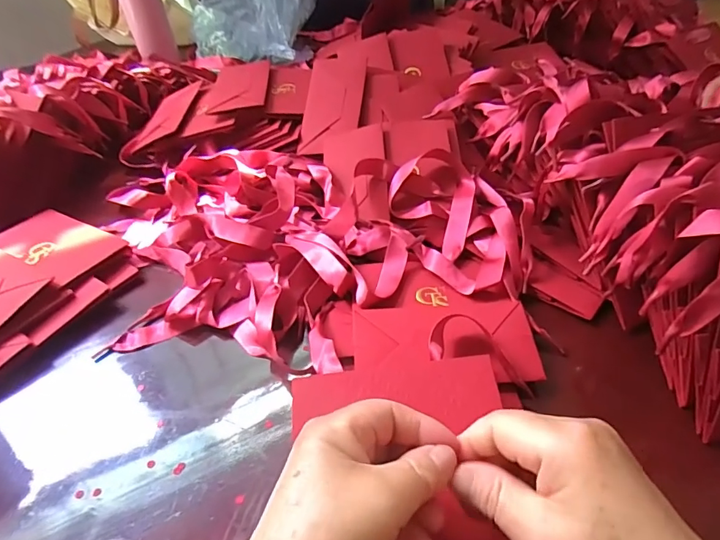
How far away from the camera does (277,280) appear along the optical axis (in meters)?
0.393

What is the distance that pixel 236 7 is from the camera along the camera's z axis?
884 mm

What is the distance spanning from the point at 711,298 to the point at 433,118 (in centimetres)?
34.6

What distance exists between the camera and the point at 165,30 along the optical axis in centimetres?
84.0

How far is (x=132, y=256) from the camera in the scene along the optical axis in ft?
1.578

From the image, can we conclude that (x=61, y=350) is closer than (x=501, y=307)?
No

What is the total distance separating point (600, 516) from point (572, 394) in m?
0.208

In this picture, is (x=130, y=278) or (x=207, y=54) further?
(x=207, y=54)

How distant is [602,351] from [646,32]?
604mm

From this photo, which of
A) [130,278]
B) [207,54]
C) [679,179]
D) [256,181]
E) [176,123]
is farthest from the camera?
[207,54]

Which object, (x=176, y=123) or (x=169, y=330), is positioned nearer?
(x=169, y=330)

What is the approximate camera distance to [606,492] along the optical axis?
179 millimetres

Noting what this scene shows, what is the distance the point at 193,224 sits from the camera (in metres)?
0.484

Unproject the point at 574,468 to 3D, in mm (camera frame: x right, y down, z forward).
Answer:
(91, 84, 187)

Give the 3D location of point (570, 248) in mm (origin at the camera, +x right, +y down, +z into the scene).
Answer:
(198, -20, 415)

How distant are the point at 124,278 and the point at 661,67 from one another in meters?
0.808

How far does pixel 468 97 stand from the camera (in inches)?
20.32

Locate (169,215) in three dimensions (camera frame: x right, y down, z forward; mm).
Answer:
(-209, -60, 517)

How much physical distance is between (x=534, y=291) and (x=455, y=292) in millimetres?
72

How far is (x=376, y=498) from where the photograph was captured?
187mm

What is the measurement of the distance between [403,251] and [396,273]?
0.92 inches

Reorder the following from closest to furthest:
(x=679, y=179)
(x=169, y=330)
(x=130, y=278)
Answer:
(x=679, y=179) → (x=169, y=330) → (x=130, y=278)

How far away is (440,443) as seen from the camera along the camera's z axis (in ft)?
0.757
